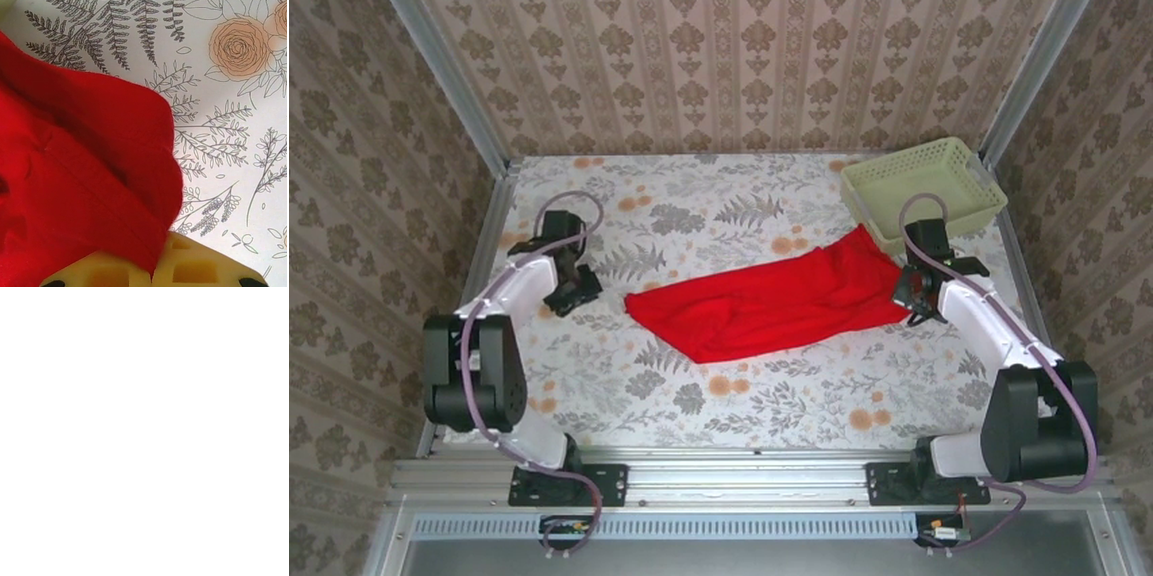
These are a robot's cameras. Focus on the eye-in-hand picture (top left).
Input: What's the distance to pixel column 178, row 43 from the camera position?
Output: 178 mm
Input: Find the distance between pixel column 192, row 237 and pixel column 129, row 105.
Output: 96 mm
Input: Does pixel column 158, row 256 fall at a range of less than 50 mm from the camera?
Output: no
Input: What's the spatial distance between pixel column 209, row 138 and pixel column 178, row 43?
Output: 65 mm
